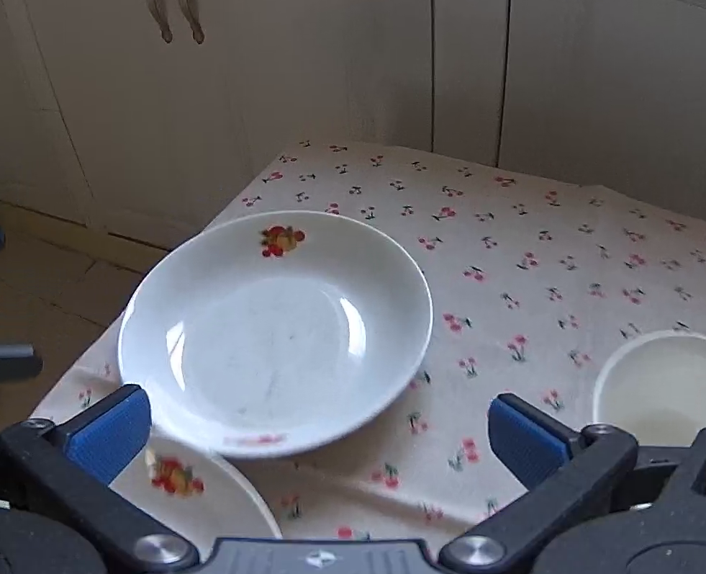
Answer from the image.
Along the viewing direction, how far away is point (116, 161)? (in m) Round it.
approx. 0.95 meters
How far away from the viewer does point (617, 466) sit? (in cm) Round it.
approx. 8 centimeters
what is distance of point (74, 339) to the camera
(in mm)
approx. 1068 millimeters
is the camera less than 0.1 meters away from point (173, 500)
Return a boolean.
false
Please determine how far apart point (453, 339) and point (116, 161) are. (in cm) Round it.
approx. 87 centimeters
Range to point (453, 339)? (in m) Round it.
approx. 0.32 meters
